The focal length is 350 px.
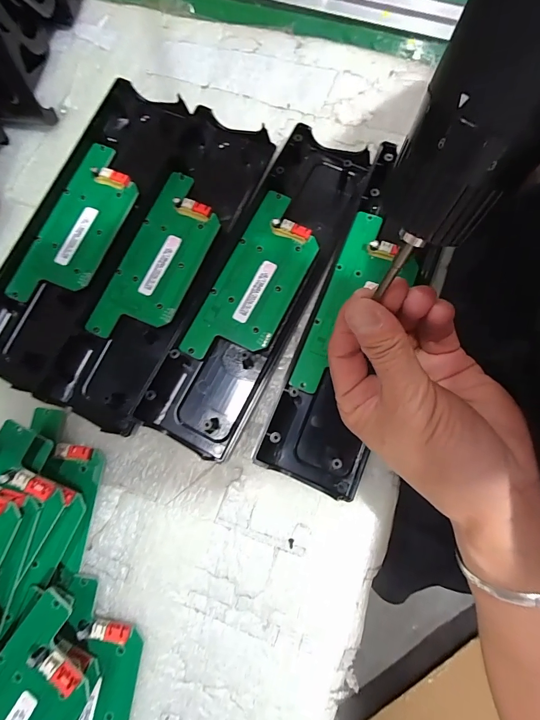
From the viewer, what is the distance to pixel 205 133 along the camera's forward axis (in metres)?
0.280

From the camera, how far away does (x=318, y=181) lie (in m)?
0.276

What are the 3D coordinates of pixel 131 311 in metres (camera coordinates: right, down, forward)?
(-0.099, -0.035, 0.250)

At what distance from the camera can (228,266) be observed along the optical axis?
25.5 centimetres

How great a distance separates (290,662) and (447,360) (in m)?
0.198

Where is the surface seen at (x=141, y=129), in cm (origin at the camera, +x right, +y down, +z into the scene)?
(-10.6, -19.1, 29.1)

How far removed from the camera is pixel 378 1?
0.323 meters

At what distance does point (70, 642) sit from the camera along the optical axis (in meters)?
0.212

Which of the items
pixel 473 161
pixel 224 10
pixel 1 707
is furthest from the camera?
pixel 224 10

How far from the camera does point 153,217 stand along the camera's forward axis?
10.39 inches

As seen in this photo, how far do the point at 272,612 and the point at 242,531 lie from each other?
0.165 feet

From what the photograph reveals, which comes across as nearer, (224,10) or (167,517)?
(167,517)

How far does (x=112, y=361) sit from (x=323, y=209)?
196 millimetres

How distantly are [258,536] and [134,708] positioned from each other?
0.121 m

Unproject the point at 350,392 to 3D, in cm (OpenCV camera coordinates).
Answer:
(4.2, 1.7, 18.2)

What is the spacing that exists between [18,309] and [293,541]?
25.1cm

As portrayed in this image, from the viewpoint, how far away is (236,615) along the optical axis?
0.716 ft

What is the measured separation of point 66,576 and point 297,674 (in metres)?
0.156

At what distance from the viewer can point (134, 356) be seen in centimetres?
25.3

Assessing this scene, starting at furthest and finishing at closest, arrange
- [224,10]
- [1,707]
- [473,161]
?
[224,10]
[1,707]
[473,161]

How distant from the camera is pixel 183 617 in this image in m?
0.219

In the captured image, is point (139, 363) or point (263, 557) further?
point (139, 363)

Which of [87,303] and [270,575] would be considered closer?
[270,575]
